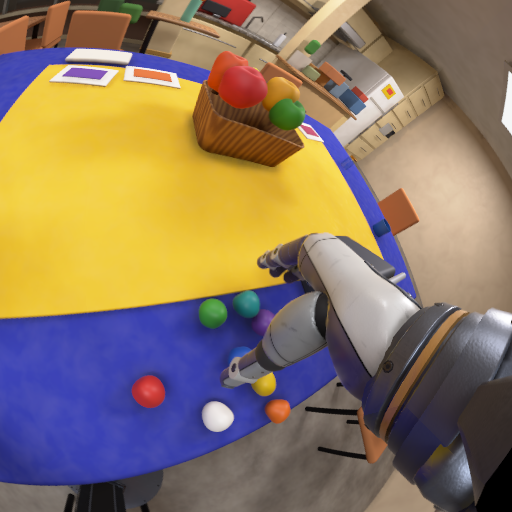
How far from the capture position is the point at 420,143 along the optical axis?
3400 mm

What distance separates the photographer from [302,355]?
0.100 m

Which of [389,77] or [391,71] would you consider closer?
[389,77]

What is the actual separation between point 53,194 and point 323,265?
1.765 feet

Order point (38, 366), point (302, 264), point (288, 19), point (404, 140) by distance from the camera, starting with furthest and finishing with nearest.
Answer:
point (404, 140), point (288, 19), point (38, 366), point (302, 264)

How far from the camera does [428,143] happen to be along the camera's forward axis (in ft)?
10.664

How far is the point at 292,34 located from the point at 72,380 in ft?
17.039

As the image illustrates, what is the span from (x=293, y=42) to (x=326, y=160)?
7.191 feet

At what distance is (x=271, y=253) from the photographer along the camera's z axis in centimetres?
19.2

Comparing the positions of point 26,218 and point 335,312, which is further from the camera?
point 26,218

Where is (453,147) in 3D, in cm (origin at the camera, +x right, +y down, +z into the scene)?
(408.2, -224.3, 280.9)

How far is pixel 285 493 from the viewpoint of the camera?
852mm

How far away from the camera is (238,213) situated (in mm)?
602

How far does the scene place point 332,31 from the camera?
1.561 meters

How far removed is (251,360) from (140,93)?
0.926 metres

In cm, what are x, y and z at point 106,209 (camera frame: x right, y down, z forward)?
(-32.2, -10.0, 38.9)

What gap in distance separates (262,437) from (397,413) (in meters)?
1.439

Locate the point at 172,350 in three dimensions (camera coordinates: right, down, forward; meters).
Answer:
(-0.158, 0.179, 0.369)

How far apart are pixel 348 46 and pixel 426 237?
4235 millimetres

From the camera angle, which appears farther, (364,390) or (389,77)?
(389,77)

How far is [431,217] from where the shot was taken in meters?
3.486

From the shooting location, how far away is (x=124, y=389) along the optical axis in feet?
0.936

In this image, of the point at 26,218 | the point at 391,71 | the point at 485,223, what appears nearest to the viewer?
the point at 26,218
